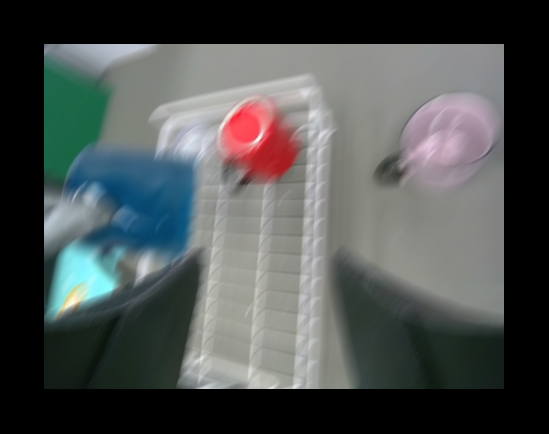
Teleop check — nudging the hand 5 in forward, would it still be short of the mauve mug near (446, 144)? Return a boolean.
true

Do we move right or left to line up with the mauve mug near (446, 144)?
right

